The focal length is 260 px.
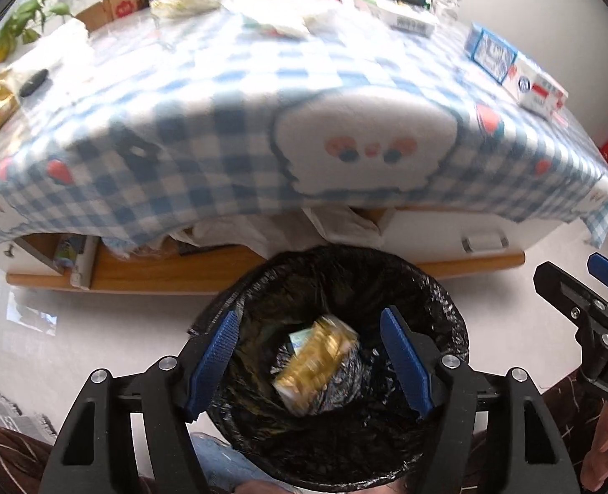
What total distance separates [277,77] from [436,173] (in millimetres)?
110

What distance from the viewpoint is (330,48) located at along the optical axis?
0.406ft

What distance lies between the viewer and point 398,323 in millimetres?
100

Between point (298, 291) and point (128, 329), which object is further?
point (128, 329)

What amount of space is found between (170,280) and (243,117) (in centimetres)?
32.8

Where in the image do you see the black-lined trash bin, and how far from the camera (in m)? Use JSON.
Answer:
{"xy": [431, 293], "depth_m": 0.272}

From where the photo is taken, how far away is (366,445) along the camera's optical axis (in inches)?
9.57

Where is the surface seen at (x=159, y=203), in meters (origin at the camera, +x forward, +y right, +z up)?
(0.148, -0.095, 0.029)

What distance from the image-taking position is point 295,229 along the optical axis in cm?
30.6

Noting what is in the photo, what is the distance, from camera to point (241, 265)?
14.70 inches

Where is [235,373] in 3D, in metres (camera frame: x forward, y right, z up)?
(0.234, -0.071, -0.130)

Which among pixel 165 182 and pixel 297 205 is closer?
pixel 165 182

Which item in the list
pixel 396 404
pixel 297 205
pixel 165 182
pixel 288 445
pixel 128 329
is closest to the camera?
pixel 165 182

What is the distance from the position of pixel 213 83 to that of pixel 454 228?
0.312 metres

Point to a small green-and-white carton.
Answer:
(299, 340)

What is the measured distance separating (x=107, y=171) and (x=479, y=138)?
218mm

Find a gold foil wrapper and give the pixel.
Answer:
(316,360)

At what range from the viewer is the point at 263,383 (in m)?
0.317

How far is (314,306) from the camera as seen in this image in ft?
1.248

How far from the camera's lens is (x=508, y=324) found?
50.8 centimetres
